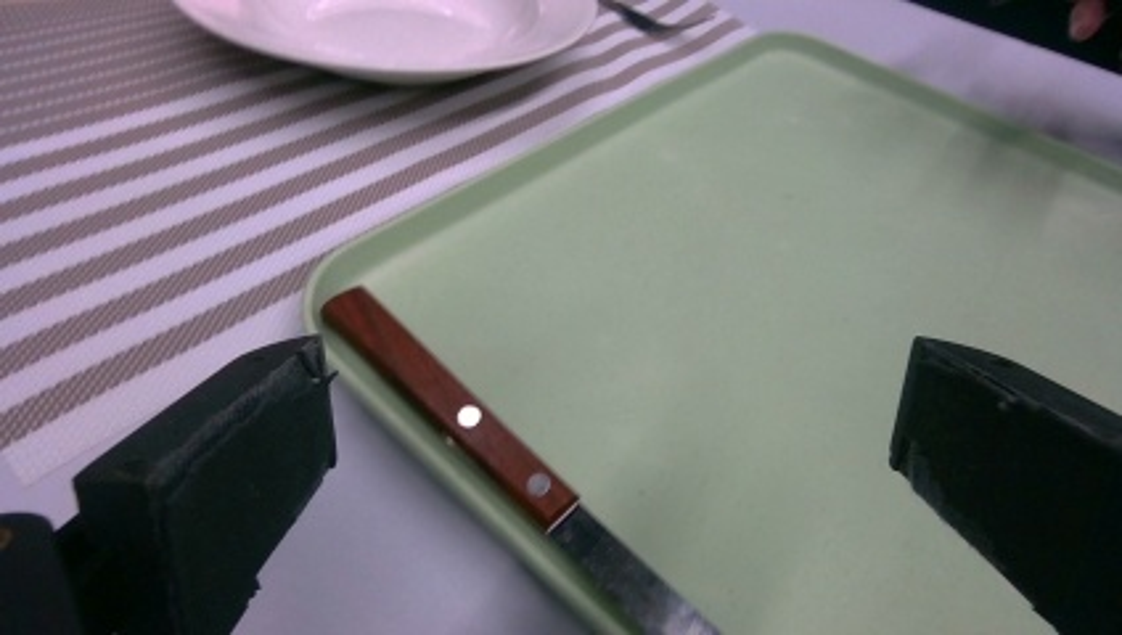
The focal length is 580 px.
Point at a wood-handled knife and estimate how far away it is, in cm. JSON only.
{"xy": [652, 604], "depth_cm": 14.2}
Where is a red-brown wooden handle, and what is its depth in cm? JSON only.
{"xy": [355, 313], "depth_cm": 18.3}
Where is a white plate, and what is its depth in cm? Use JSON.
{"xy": [385, 41], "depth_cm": 31.4}
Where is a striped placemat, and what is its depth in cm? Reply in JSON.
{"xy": [205, 160], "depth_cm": 23.6}
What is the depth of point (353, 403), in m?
0.17
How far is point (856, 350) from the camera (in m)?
0.21
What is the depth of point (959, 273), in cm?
25.3
